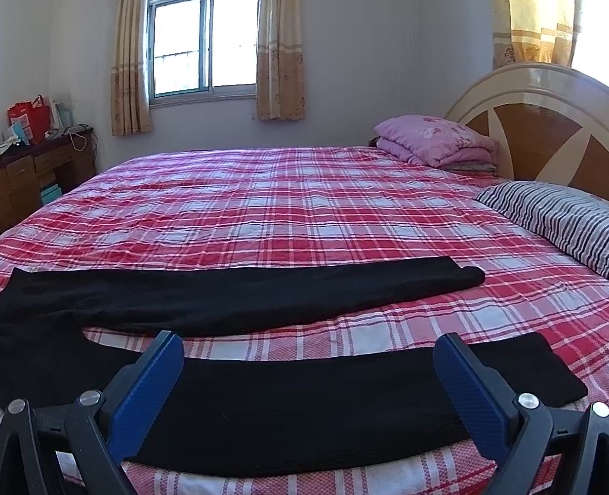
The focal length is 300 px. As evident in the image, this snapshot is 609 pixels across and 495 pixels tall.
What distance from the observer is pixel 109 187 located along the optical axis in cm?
97.9

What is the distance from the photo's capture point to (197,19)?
188.3cm

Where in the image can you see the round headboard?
(576, 136)

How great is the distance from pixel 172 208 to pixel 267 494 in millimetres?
717

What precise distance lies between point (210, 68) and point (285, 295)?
93.73 inches

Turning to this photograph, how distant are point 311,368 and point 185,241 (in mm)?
402

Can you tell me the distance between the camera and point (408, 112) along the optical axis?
87.39 inches

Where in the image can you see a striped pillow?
[585, 225]

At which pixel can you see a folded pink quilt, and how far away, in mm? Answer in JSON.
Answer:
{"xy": [433, 140], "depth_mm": 1135}

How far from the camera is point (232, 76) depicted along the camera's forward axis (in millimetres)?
2142

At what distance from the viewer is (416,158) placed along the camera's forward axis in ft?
3.920

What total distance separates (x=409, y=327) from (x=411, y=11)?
2628 mm

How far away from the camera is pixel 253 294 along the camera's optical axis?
16.72 inches

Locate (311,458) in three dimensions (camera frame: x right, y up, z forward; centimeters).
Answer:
(0.5, -17.2, 20.5)

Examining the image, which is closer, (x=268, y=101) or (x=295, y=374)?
(x=295, y=374)

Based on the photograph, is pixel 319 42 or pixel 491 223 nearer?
pixel 491 223

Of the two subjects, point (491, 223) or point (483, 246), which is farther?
point (491, 223)

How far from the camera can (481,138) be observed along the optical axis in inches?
44.40

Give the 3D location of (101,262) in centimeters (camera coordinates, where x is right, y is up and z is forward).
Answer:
(-39.5, -3.0, 49.5)

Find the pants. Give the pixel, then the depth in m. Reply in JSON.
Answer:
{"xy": [304, 403], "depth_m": 0.256}

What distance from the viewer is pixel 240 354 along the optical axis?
1.072ft
